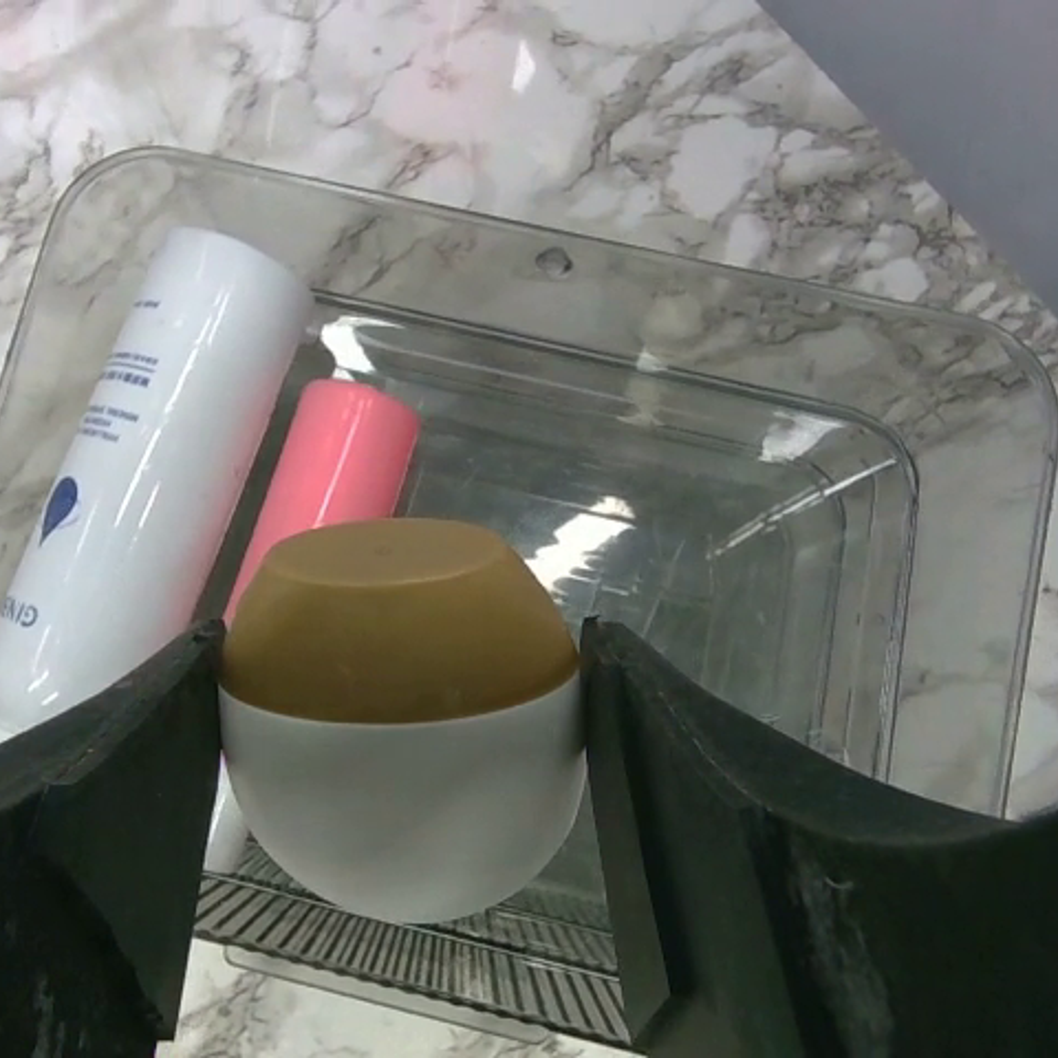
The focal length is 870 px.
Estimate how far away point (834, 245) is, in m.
0.383
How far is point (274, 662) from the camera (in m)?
0.124
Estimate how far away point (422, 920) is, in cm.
13.7
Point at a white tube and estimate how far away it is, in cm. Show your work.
Pixel: (126, 538)
Edges: (56, 479), (219, 546)
Span in pixels = √((219 − 56)² + (546 − 479)²) = 176 px
True span ≈ 4.2 cm
Depth = focal length × true span ÷ span in pixels = 870 × 4.2 ÷ 176 = 20.8 cm
